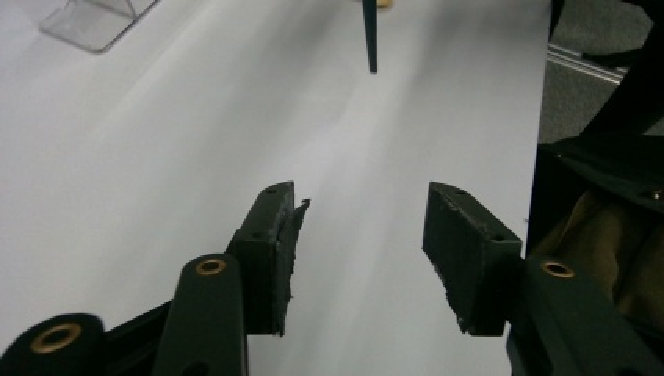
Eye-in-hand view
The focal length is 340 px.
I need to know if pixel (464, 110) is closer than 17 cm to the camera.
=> No
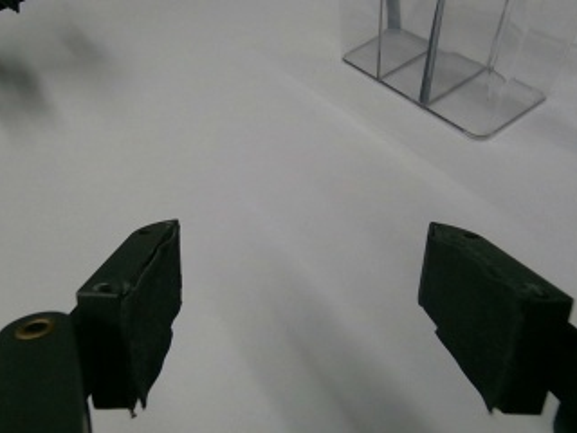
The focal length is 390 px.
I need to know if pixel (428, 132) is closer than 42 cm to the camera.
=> Yes
